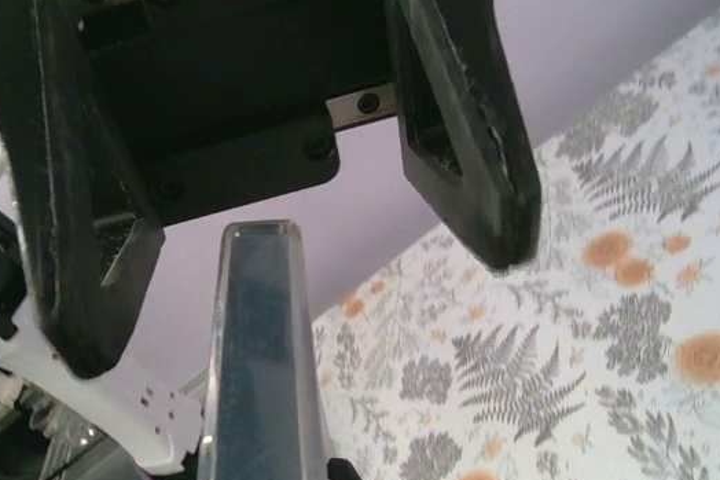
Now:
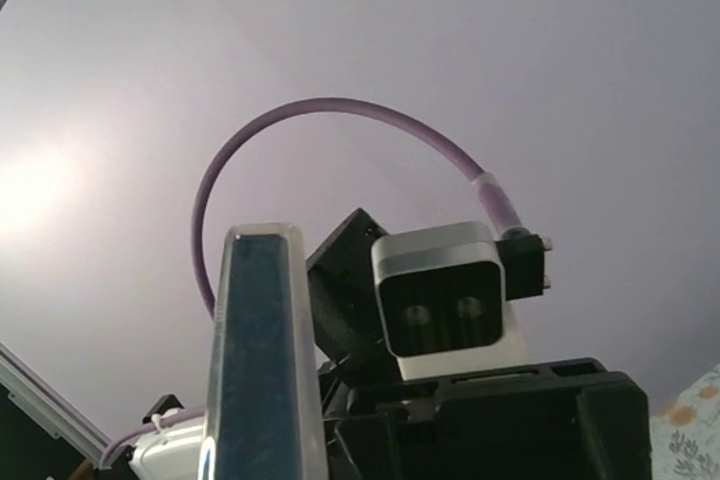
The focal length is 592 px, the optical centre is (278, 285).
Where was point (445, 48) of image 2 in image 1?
out of view
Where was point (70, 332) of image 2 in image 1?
out of view
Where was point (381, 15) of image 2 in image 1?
out of view
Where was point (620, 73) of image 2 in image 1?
out of view
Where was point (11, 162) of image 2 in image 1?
out of view
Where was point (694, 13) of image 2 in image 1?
out of view
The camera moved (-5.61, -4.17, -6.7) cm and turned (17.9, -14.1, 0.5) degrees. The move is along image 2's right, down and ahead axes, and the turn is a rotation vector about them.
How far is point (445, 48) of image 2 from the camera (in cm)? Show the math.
Match in image 1: out of view, so can't triangulate
Depth ≈ 69.4 cm
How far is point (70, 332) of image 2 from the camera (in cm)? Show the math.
Match in image 1: out of view, so can't triangulate
Depth ≈ 86.5 cm
